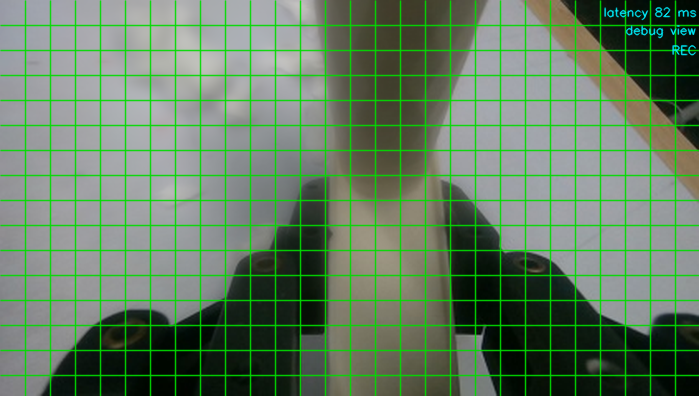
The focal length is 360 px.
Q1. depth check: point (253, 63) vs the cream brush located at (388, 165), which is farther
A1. Of point (253, 63) and the cream brush located at (388, 165), the one sitting further away is point (253, 63).

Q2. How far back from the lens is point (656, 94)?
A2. Seen from the camera, point (656, 94) lies at a depth of 51.0 in.

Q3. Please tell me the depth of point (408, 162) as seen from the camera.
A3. The estimated depth of point (408, 162) from the camera is 3.4 in.

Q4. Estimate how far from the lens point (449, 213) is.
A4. The estimated depth of point (449, 213) from the camera is 3.5 in.

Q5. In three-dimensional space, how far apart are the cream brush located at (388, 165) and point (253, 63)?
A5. Measured in 3D, the distance from the cream brush located at (388, 165) to point (253, 63) is 5.3 in.

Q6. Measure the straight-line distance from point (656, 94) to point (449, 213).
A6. Point (656, 94) and point (449, 213) sit about 65.9 in from each other.

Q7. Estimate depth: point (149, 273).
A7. The range from the camera to point (149, 273) is 5.1 in.

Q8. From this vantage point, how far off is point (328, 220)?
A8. Point (328, 220) is at a depth of 3.5 in.

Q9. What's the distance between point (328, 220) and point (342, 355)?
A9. The 3D distance between point (328, 220) and point (342, 355) comes to 1.2 in.

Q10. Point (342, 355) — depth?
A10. Point (342, 355) is at a depth of 2.8 in.

